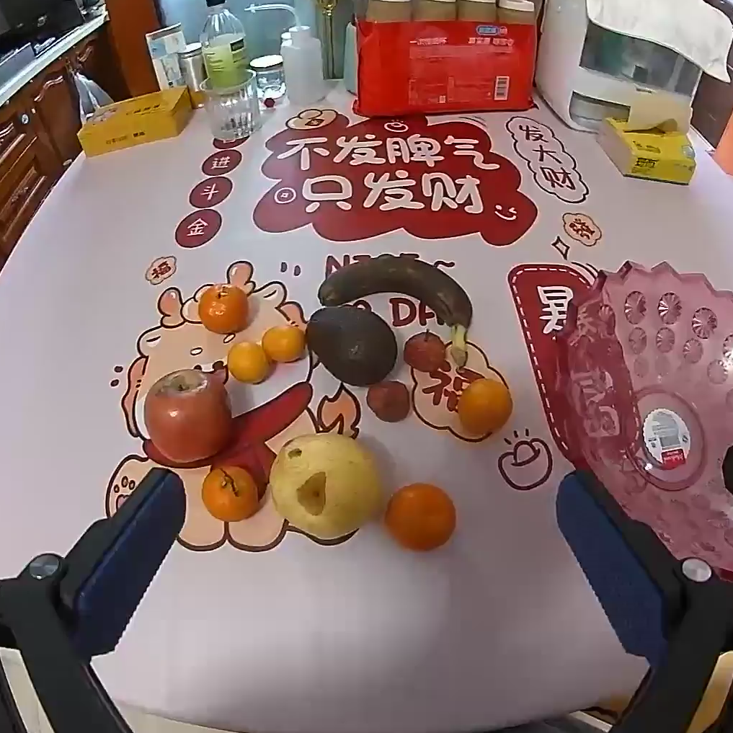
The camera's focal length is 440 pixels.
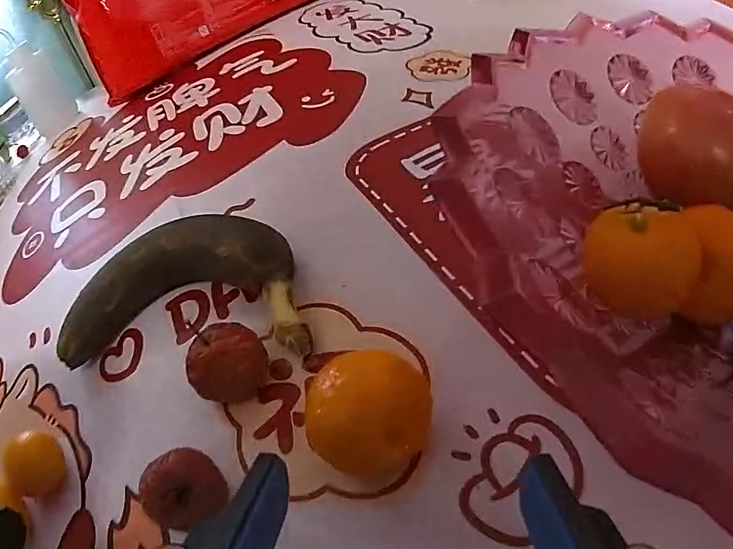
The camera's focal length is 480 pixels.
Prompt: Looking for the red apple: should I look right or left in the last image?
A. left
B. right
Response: B.

